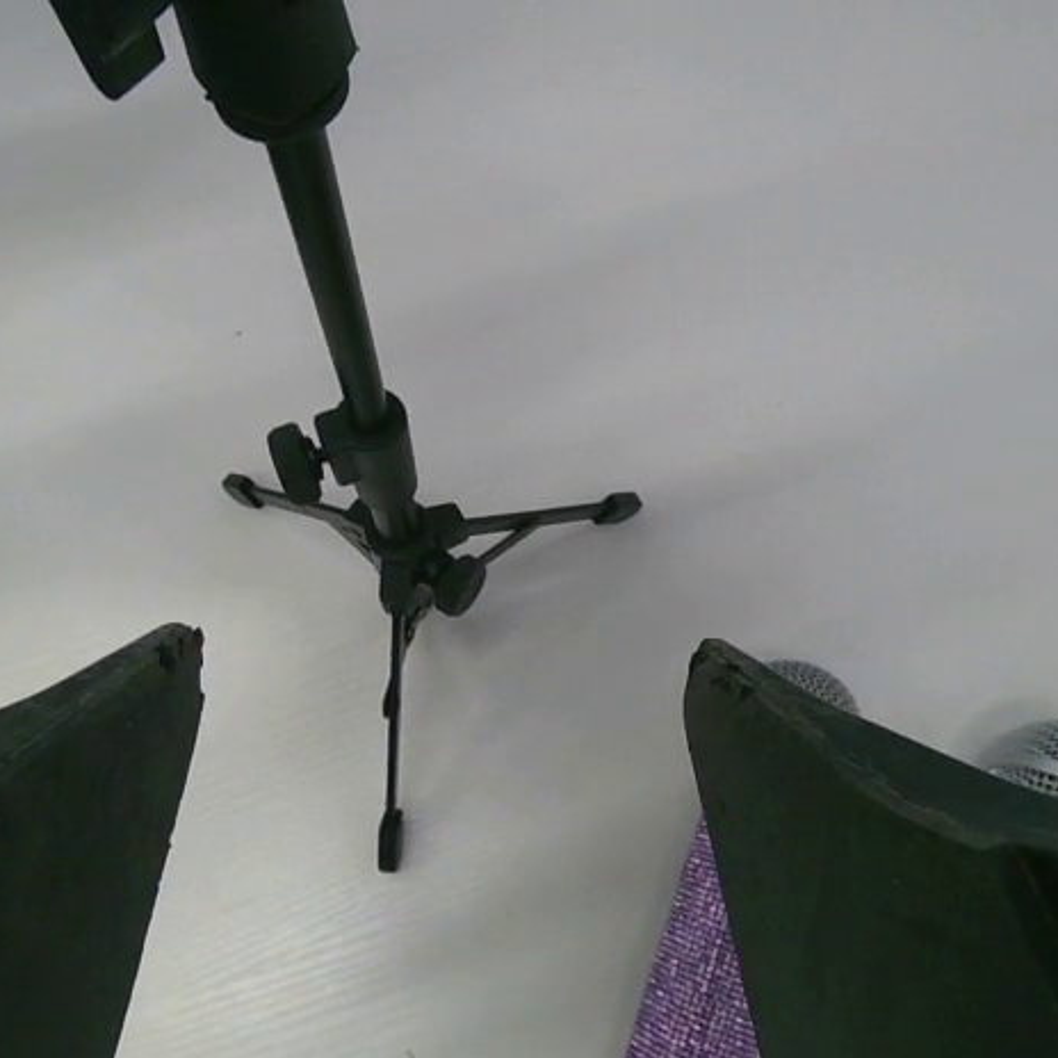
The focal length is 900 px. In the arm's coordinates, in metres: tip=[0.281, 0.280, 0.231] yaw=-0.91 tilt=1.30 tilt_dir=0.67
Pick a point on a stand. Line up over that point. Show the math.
Stand: at (381, 493)
Spot straight below the gripper: (462, 820)
Error right in the image ≈ -0.020 m
Error up in the image ≈ 0.072 m
Image right, in the arm's axes = (cos(yaw), sin(yaw)) = (cos(-0.91), sin(-0.91)) = (0.614, -0.790)
Image up, in the arm's axes = (-sin(yaw), cos(yaw)) = (0.790, 0.614)
Move = error right × image right + error up × image up = -0.020 × (0.614, -0.790) + 0.072 × (0.790, 0.614) = (0.045, 0.060) m
Goal = tip + move = (0.281, 0.280) + (0.045, 0.060) = (0.326, 0.340) m
Distance to move = √(0.045² + 0.060²) = 0.075 m
Lined up already (within 0.02 m)? 0.075 ≥ 0.02, so no
